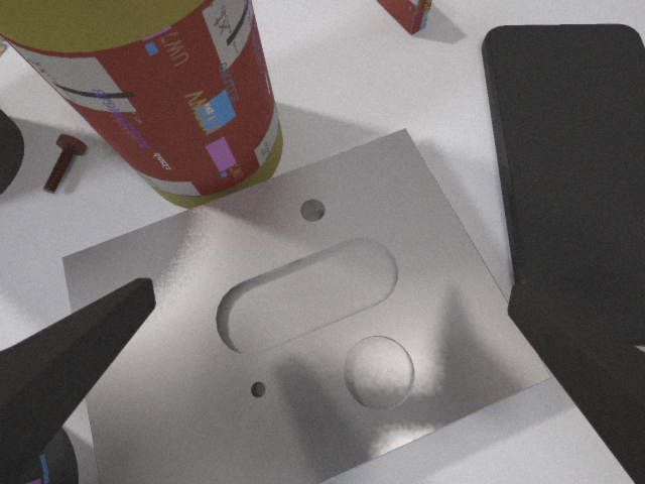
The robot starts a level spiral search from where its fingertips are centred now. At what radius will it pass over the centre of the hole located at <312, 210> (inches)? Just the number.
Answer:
1.7
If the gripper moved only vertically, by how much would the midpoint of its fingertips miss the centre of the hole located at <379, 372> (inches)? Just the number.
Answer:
1.0
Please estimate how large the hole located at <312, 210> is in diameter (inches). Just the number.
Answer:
0.4
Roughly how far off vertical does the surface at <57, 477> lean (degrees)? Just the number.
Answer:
0
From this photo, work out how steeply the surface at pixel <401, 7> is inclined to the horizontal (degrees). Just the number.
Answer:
90
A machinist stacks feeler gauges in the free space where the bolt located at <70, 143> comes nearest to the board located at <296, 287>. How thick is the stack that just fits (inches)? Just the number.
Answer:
1.6
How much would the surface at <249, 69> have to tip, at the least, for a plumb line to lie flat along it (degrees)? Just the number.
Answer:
0
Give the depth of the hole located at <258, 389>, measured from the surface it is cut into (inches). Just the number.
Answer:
0.3
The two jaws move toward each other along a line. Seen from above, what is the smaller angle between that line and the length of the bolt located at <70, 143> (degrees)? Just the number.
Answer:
79
